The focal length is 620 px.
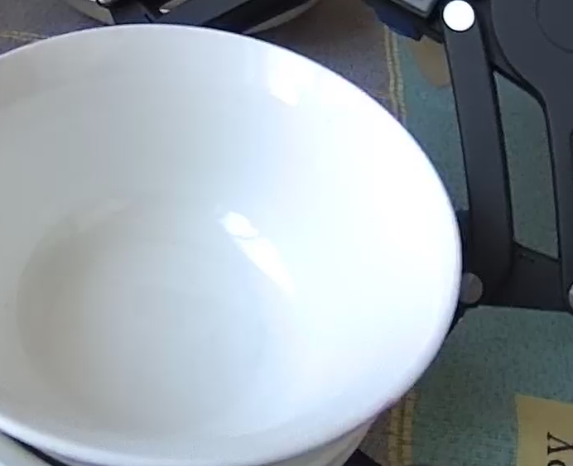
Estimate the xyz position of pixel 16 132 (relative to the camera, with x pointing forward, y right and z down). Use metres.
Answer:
(0.128, -0.060, -0.024)

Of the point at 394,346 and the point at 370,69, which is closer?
the point at 394,346

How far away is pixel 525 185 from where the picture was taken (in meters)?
0.28

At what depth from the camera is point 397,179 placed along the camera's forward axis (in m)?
0.13

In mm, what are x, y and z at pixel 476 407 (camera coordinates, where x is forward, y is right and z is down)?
(195, 66, 56)

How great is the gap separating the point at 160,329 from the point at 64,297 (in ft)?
0.07

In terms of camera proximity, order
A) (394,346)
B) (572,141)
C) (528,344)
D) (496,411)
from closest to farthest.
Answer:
1. (394,346)
2. (572,141)
3. (496,411)
4. (528,344)

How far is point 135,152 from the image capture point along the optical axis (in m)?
0.15

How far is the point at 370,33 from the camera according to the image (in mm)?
346

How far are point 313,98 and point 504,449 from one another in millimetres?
129

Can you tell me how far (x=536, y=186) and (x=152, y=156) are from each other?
0.20m

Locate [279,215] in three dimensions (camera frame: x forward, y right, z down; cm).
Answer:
(14.8, -0.2, -0.4)

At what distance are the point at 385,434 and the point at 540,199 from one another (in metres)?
0.15

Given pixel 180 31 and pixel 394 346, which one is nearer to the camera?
pixel 394 346

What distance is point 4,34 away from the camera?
296 millimetres

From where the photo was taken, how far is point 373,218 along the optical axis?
0.431ft

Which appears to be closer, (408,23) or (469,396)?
(408,23)

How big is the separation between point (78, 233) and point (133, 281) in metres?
0.02

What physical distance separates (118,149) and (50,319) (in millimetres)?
44

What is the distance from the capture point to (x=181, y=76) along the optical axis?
142 millimetres

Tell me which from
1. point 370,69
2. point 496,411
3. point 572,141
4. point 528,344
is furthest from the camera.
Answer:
point 370,69

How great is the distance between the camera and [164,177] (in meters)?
0.15

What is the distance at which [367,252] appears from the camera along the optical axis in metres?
0.13
